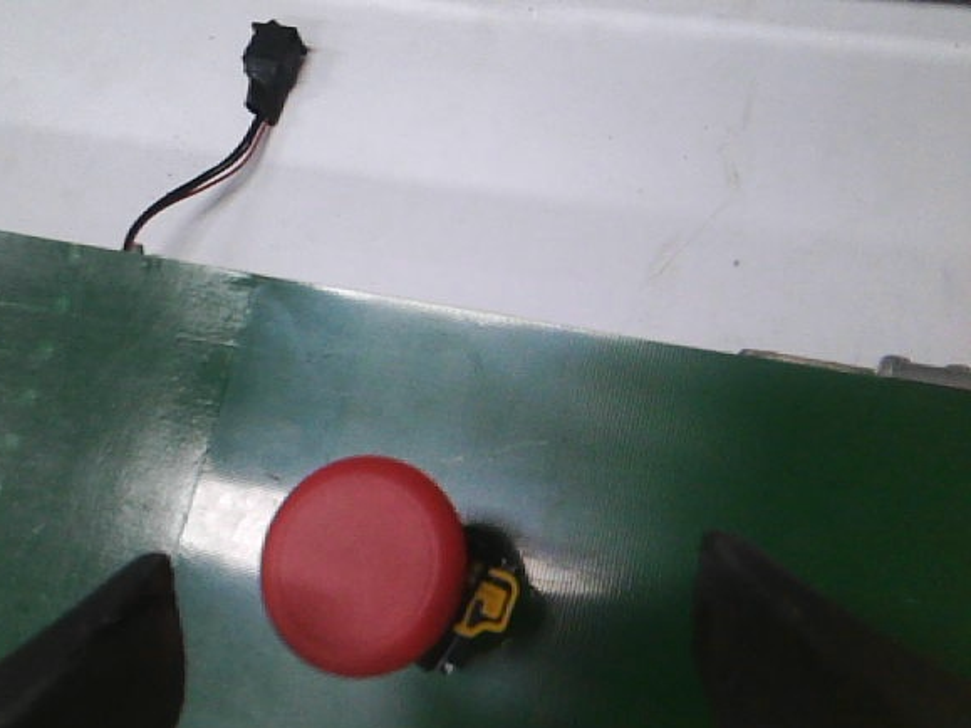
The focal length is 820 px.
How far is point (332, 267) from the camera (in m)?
0.322
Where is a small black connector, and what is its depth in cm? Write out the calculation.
Location: (275, 51)
Edge pixels: (244, 63), (295, 80)
Apparent size = √((295 − 244)² + (80 − 63)²) = 54 px
True size ≈ 2.1 cm
Depth = focal length × true size ÷ apparent size = 820 × 2.1 ÷ 54 = 31.9 cm
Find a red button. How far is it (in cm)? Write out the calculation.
Location: (364, 557)
Edge pixels: (363, 457), (363, 675)
Apparent size = 675 − 457 = 218 px
True size ≈ 3.6 cm
Depth = focal length × true size ÷ apparent size = 820 × 3.6 ÷ 218 = 13.5 cm
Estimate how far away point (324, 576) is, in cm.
13.8
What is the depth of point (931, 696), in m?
0.075
